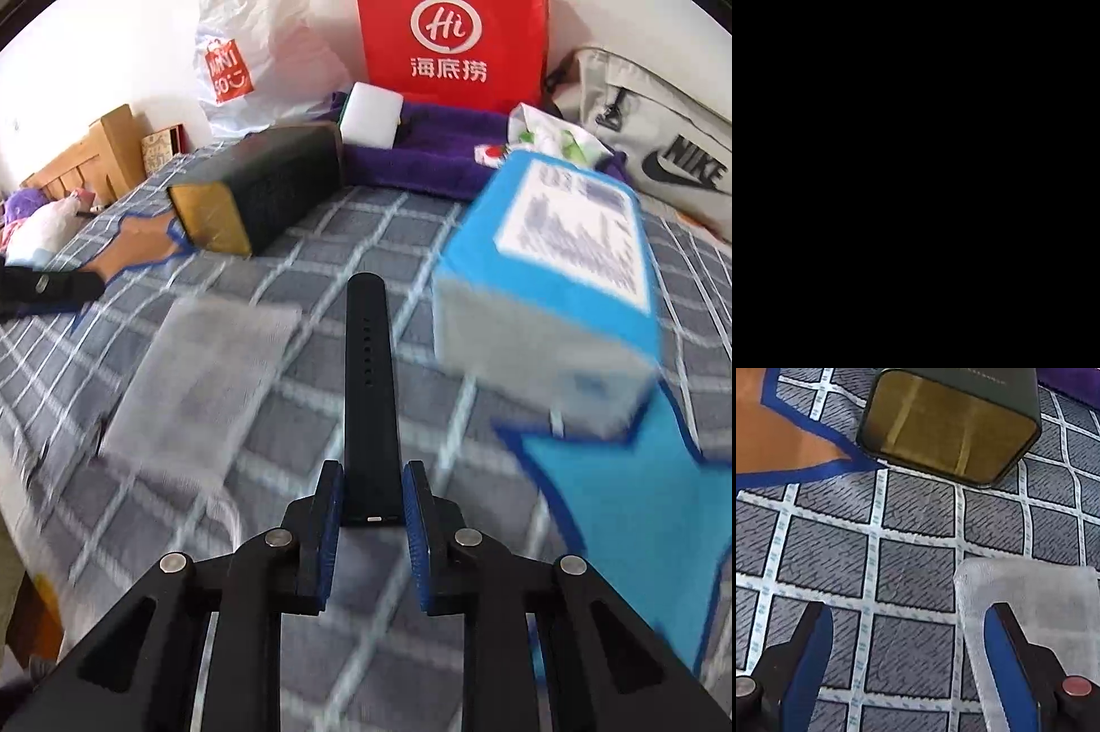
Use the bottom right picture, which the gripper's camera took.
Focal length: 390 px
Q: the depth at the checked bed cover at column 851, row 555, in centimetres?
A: 17 cm
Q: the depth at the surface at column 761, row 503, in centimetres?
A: 17 cm
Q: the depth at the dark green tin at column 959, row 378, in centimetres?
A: 16 cm
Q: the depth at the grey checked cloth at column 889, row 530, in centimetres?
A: 19 cm
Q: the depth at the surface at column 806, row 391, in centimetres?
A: 20 cm
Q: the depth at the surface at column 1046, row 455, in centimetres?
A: 25 cm
